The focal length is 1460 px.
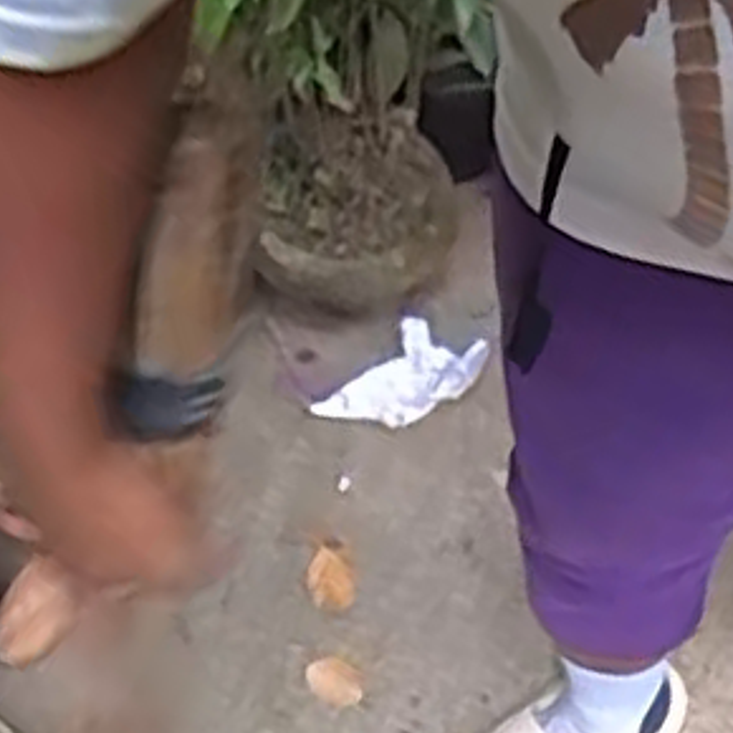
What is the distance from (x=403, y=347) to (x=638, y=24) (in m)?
0.959

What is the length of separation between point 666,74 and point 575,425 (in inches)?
12.58

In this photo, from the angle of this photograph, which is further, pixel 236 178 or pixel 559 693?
pixel 559 693

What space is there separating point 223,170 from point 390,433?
28.62 inches

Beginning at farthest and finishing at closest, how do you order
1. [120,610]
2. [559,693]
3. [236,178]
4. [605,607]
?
[559,693] > [605,607] > [120,610] > [236,178]

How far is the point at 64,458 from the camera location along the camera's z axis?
500 mm

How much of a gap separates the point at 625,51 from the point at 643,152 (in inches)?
2.37

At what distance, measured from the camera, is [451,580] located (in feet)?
3.757

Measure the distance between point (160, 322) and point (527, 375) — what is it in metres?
0.153

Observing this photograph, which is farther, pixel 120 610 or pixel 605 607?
pixel 605 607

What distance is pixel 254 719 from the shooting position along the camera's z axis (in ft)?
3.568

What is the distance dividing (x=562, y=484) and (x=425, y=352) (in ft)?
2.026

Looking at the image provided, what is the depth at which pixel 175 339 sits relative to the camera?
0.527 m

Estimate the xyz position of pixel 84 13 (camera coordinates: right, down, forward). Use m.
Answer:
(-0.069, -0.086, 0.373)

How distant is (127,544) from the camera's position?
0.525m

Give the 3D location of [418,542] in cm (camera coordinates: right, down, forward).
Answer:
(4.1, 14.0, 115.7)

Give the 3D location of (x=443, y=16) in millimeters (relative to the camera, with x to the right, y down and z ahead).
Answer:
(58, -259, 1112)

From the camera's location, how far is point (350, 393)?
1.219 m

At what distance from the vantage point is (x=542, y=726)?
102.8cm

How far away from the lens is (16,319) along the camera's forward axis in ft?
1.570

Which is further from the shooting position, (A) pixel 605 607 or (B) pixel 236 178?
(A) pixel 605 607

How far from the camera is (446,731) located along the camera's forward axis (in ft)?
3.565

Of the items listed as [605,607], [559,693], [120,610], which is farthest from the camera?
[559,693]
